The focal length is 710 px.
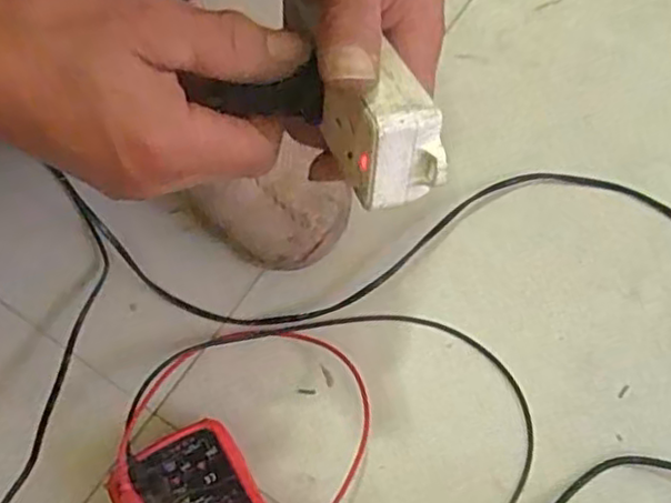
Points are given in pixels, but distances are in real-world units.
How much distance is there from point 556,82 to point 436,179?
1.209 feet

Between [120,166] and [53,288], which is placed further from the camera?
[53,288]

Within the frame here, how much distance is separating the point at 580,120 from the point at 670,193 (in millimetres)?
91

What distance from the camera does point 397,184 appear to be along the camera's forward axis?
28.8 cm

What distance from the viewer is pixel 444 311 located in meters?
0.53

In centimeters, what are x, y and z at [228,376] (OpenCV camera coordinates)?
(-7.8, 9.3, 50.8)

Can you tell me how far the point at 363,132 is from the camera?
0.28m

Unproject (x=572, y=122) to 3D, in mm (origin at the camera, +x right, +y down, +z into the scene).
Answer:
(188, -98, 596)

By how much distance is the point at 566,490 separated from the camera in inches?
19.22

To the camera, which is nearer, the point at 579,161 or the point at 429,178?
the point at 429,178

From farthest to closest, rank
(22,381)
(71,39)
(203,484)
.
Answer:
1. (22,381)
2. (203,484)
3. (71,39)

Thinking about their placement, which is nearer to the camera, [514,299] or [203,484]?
[203,484]

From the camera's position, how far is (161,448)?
17.77 inches

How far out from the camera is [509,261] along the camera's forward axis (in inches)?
21.79

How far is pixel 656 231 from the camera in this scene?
1.850ft

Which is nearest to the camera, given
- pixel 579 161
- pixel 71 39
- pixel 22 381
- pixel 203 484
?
pixel 71 39

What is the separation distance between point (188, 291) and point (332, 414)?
139mm

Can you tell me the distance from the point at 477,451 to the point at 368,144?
11.75 inches

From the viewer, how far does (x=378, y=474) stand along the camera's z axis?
1.598ft

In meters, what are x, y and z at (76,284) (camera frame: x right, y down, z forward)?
(-0.192, 0.027, 0.523)

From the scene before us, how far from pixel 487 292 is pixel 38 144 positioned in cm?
35.4

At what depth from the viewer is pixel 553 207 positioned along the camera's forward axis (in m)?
0.57

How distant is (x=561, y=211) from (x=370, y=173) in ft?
1.08
